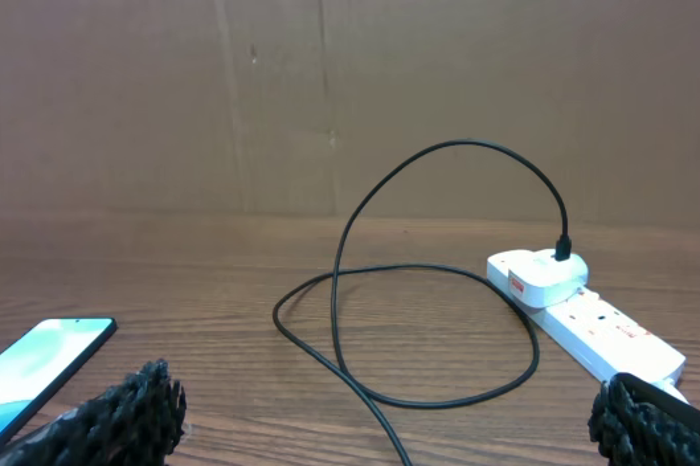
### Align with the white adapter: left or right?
Going by the photo, right.

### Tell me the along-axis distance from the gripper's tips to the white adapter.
The white adapter is 0.207 meters ahead.

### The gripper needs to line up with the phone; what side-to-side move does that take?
0.306 meters to the left.

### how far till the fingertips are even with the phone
Something like 0.194 meters.

